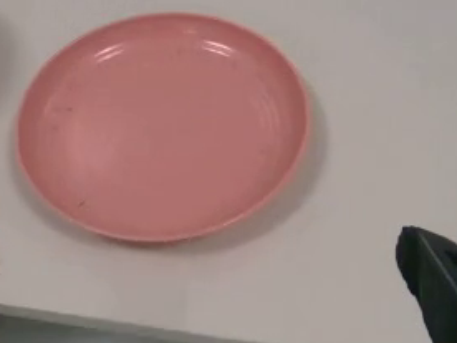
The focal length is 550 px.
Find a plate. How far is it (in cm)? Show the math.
Location: (166, 116)
Endpoints: (19, 127), (308, 127)
Size in the image = 308 - 19 = 289 px
True size ~ 18.0 cm
Distance = focal length * true size / size in the image = 550 * 18.0 / 289 = 34.3 cm
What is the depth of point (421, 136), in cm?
34.1
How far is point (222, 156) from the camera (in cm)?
34.0
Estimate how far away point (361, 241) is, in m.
0.31
